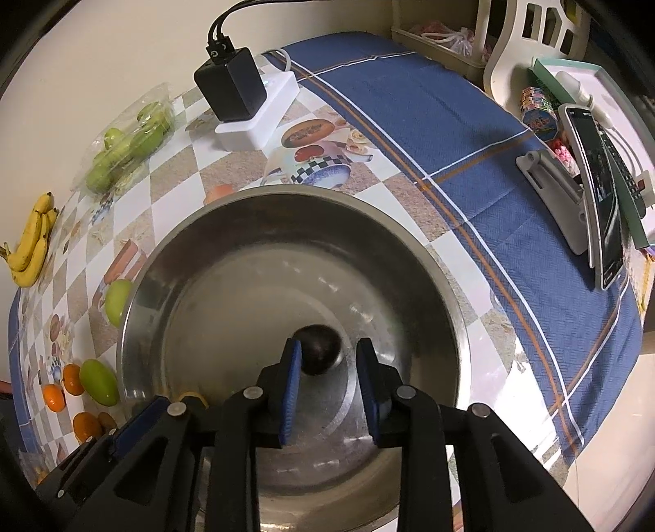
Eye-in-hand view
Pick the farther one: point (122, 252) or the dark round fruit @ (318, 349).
point (122, 252)

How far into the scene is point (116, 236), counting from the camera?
8.3 in

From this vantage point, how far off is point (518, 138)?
7.2 in

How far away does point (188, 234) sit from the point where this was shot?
6.2 in

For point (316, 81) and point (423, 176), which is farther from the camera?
point (316, 81)

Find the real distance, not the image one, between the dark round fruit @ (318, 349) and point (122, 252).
9.3 in

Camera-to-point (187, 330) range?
6.5 in

